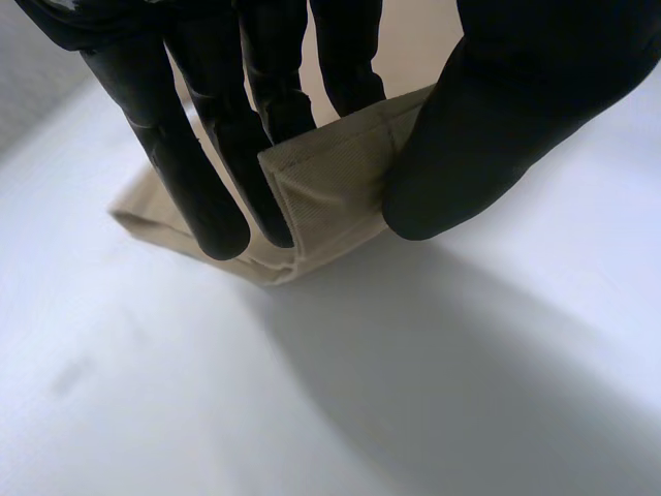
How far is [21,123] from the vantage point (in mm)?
620

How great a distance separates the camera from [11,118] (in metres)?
0.612

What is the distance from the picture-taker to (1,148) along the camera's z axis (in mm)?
620

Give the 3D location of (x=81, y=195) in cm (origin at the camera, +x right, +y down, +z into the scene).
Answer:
(-31.0, -6.9, 49.8)

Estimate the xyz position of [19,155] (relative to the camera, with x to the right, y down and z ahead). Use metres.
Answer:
(-0.467, -0.143, 0.600)

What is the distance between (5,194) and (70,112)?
15.9 centimetres

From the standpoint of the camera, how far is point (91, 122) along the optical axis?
586 millimetres

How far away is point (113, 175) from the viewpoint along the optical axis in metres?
0.509

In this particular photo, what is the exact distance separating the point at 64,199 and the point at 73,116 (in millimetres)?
184

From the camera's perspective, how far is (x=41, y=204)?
51.1 centimetres

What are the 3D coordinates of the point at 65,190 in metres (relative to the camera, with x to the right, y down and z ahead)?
(-0.339, -0.078, 0.512)

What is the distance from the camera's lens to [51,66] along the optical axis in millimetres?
613

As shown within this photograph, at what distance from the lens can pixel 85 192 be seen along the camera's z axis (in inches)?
19.62

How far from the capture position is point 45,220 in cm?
49.0
